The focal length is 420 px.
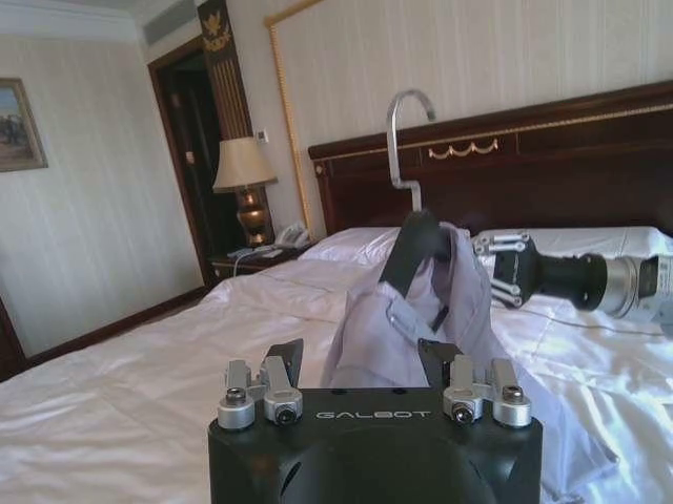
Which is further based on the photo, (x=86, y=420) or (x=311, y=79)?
(x=311, y=79)

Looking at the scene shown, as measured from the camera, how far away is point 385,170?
7.563ft

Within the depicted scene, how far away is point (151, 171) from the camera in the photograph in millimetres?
3657

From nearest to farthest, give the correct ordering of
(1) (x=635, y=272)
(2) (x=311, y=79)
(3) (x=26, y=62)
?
(1) (x=635, y=272)
(2) (x=311, y=79)
(3) (x=26, y=62)

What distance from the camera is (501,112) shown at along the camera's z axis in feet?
6.05

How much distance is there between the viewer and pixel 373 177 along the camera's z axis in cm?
238.1

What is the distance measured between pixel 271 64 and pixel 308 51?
33.0cm

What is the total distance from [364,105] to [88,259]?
251.2cm

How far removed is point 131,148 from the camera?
3.51m

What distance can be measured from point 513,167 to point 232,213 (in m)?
2.77

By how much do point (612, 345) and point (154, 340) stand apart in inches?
56.36

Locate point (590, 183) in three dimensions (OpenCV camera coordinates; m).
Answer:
(1.054, -0.312, 1.722)

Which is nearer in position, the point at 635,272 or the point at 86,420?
the point at 635,272

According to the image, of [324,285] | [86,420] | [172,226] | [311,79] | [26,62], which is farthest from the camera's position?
[172,226]

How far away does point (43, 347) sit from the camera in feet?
10.14

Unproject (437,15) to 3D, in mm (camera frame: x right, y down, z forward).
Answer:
(470, -1148, 1945)

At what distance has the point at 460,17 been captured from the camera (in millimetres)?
1888

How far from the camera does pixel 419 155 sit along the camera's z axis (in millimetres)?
2162

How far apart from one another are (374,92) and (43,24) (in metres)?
2.58

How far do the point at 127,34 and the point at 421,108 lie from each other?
2.78 m

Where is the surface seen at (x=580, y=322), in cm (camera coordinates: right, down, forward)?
(60.9, 16.4, 103.4)

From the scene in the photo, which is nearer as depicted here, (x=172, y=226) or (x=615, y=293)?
(x=615, y=293)

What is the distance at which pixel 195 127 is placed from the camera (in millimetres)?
3769
